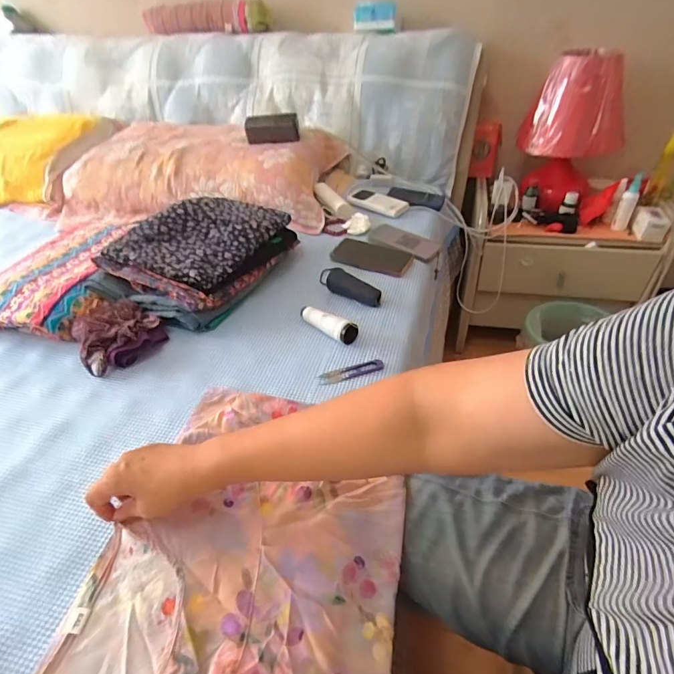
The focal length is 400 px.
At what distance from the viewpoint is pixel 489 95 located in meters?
1.209

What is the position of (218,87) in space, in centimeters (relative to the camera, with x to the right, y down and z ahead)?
(-32.3, -68.6, 123.2)

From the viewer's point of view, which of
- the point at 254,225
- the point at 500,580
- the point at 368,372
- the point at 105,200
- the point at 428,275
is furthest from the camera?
the point at 105,200

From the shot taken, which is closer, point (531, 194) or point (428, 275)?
point (428, 275)

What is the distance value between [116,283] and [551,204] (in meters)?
1.121

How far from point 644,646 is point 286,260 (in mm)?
759

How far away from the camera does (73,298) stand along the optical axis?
0.686 m

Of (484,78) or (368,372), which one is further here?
(484,78)

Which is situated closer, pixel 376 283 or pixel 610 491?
pixel 610 491

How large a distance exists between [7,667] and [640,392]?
547 millimetres

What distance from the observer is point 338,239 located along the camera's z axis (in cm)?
93.8

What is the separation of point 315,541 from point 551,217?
3.764 ft

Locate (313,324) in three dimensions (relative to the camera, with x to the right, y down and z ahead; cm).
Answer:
(-3.8, -1.7, 70.4)

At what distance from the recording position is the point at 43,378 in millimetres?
626

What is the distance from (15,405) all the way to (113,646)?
39.6 cm

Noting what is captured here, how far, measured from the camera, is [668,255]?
3.473 feet

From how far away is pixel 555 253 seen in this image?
110.7cm

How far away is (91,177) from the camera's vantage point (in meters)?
1.081

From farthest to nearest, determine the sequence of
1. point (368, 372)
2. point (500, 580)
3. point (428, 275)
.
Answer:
1. point (428, 275)
2. point (368, 372)
3. point (500, 580)

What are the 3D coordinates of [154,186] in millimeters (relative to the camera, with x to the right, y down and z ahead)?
(-429, -350, 1029)

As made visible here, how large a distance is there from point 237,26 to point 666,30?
1.140 meters

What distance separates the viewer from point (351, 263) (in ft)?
2.838

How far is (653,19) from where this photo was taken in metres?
1.067
